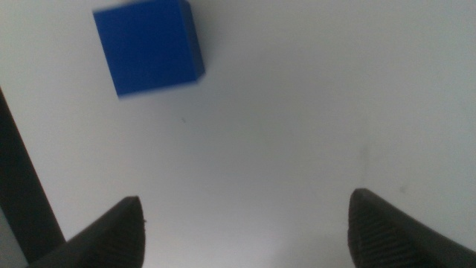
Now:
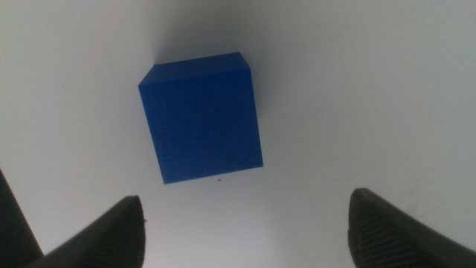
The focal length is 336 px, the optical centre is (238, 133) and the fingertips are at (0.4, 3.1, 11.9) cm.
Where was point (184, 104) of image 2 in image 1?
[128, 26]
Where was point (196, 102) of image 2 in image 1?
[137, 25]
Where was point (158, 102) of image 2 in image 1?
[108, 24]
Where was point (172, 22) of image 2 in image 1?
out of view
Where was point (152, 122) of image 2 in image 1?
[104, 40]
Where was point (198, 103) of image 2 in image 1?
[138, 26]
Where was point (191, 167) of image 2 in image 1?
[137, 80]
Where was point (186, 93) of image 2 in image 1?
[129, 17]
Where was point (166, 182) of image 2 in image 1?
[119, 93]
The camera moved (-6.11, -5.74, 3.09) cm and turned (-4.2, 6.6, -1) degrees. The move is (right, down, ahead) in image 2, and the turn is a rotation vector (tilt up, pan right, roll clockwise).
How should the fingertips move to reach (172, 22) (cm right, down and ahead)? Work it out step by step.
Same point in image 1: out of view, so can't triangulate
Estimated depth ≈ 17.3 cm
Right of the camera = (x - centre x) × depth / focal length = (172 - 238) × 17.3 / 336 = -3.4 cm
Down from the camera = (y - centre y) × depth / focal length = (22 - 133) × 17.3 / 336 = -5.7 cm
From the fingertips = (right, down, depth) - fingertips = (-3.4, -5.7, 17.3) - (0.4, 3.1, 11.9) = (-3.8, -8.8, 5.4) cm
Would the fingertips close on that exact spot? no
